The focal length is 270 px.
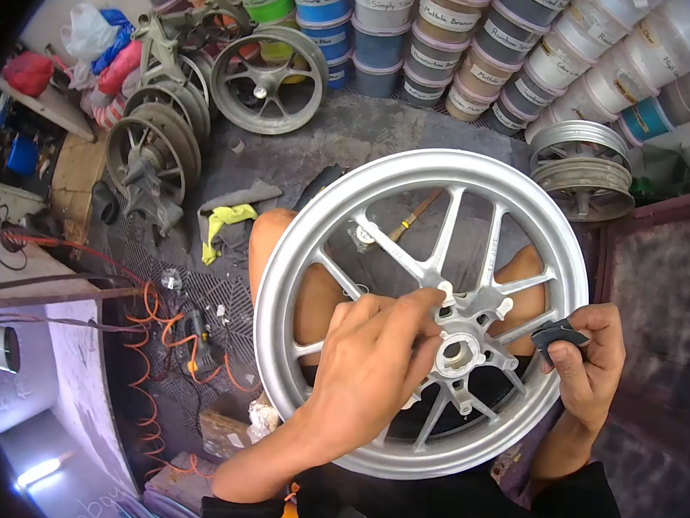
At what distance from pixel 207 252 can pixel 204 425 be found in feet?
1.756

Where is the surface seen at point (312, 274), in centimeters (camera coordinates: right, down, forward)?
(-3.8, 1.9, 31.9)

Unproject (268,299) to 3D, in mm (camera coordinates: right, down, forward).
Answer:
(-71, 37, 238)

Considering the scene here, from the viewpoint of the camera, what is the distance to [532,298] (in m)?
0.307

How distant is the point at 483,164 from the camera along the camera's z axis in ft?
0.737

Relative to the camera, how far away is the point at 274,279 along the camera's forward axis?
237mm

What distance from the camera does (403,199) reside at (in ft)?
2.585

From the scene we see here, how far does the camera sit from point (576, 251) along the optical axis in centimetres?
21.9

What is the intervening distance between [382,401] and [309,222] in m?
0.155

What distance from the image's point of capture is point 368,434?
0.160 meters

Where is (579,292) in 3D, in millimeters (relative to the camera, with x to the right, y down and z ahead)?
(272, 41, 224)

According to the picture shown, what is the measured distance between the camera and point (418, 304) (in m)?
0.165

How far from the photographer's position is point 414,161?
22.8cm

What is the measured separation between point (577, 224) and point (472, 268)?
54.3 centimetres

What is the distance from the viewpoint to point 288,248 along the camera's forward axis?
0.234m
